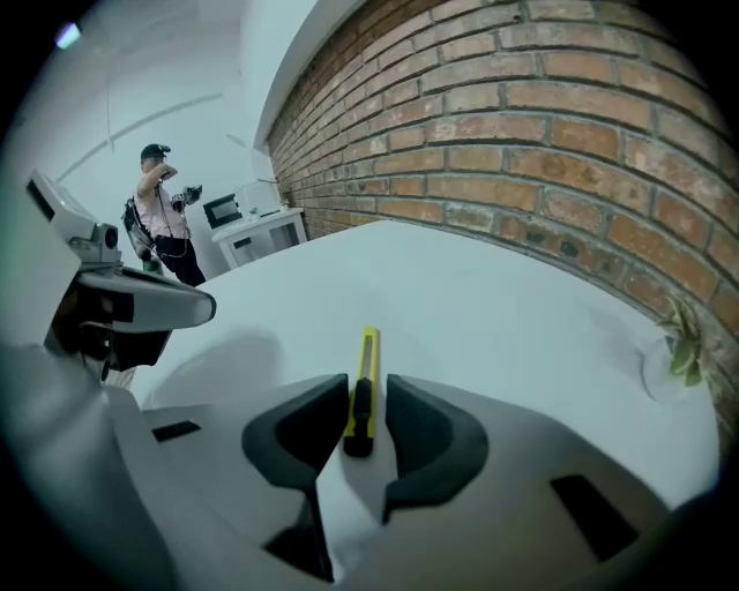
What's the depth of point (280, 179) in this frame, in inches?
roughly 50.2 inches
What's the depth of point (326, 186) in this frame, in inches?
roughly 27.9 inches
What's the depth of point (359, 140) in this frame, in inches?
roughly 17.1 inches
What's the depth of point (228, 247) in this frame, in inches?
roughly 33.7 inches
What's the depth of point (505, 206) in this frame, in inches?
roughly 9.7 inches
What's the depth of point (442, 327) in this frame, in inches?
roughly 6.0 inches
